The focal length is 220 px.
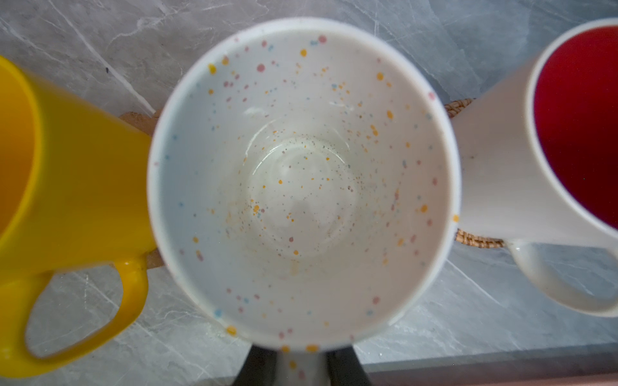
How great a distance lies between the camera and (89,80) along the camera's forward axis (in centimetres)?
19.4

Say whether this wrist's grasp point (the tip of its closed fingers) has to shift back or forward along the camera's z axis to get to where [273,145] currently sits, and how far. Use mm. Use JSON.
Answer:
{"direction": "forward", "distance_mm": 37}

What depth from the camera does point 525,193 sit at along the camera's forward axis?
87mm

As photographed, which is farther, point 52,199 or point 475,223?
point 475,223

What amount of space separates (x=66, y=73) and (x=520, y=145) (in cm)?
32.8

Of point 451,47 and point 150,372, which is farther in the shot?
point 451,47

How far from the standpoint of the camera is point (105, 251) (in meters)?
0.10

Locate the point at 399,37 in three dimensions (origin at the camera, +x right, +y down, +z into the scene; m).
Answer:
(0.085, -0.123, 0.187)

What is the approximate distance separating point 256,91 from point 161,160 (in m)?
0.04

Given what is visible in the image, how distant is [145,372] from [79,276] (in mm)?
87

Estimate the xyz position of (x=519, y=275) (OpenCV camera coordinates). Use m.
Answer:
(0.156, 0.058, 0.155)

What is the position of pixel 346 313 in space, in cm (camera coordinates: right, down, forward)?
(1.4, 3.5, 6.6)

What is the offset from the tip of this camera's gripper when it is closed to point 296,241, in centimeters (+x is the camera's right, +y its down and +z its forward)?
(-0.2, -2.1, 4.0)

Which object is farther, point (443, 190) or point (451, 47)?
point (451, 47)

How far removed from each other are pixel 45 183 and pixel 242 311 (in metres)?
0.07

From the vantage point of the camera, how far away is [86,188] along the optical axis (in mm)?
83

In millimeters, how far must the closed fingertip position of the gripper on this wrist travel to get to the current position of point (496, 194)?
104

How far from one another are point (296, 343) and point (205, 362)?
0.14 metres

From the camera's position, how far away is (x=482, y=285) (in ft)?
0.51

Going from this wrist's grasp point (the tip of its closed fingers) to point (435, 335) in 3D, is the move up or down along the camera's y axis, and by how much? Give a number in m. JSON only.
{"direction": "down", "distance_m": 0.044}

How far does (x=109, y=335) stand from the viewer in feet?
0.37

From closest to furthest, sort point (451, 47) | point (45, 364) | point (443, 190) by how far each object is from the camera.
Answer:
point (443, 190)
point (45, 364)
point (451, 47)

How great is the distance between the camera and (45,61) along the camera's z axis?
199mm

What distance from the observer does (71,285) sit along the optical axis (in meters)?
0.17

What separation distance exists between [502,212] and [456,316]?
3.51 inches

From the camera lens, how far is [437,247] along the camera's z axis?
2.37 inches

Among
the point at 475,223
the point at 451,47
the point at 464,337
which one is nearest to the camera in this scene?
the point at 475,223
